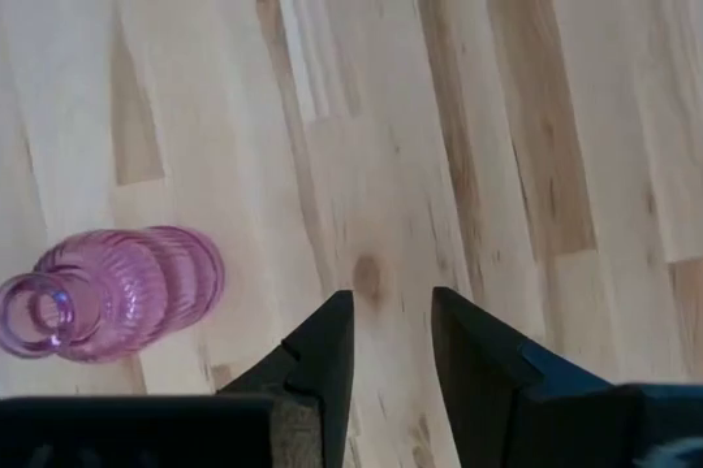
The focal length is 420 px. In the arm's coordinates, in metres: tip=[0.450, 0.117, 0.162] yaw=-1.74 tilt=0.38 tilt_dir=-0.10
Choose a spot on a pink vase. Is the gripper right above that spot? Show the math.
Pink vase: pixel (120, 286)
Where the gripper would land: (376, 269)
Error right in the image ≈ -0.109 m
Error up in the image ≈ -0.001 m
Image right, in the arm's axes = (cos(yaw), sin(yaw)) = (cos(-1.74), sin(-1.74)) = (-0.168, -0.986)
Image up, in the arm's axes = (-sin(yaw), cos(yaw)) = (0.986, -0.168)
Move = error right × image right + error up × image up = -0.109 × (-0.168, -0.986) + (-0.001) × (0.986, -0.168) = (0.017, 0.108) m
New position = tip + move = (0.450, 0.117) + (0.017, 0.108) = (0.467, 0.225) m
Length of the move = √(0.017² + 0.108²) = 0.109 m
Lined up (within 0.02 m)? 0.109 ≥ 0.02, so no
